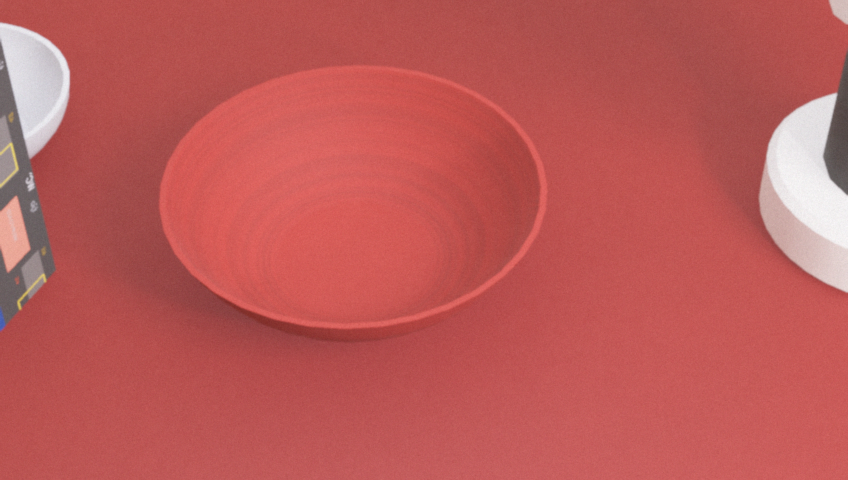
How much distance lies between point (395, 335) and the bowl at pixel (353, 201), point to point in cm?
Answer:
12.5 centimeters
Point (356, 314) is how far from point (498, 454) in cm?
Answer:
10.4 centimeters
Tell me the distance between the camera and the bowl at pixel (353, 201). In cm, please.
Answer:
81.2 centimeters
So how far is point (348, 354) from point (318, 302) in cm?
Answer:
3.4 centimeters
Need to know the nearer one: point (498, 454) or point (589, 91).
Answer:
Point (498, 454)
